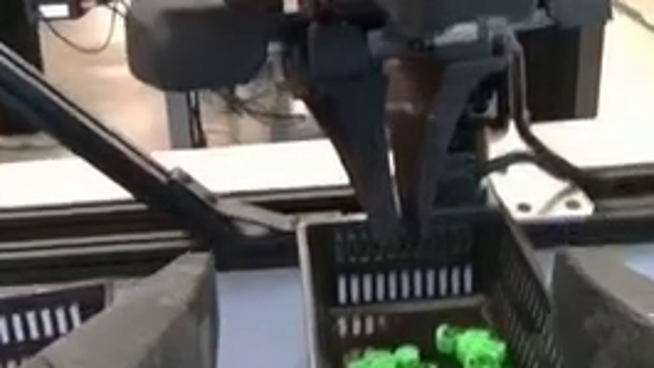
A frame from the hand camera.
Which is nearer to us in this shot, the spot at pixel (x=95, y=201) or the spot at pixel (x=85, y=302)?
The spot at pixel (x=85, y=302).
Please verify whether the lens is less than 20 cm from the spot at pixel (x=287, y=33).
No.
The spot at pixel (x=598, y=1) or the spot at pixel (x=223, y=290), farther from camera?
The spot at pixel (x=223, y=290).
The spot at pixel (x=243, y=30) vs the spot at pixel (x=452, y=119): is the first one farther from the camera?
No.
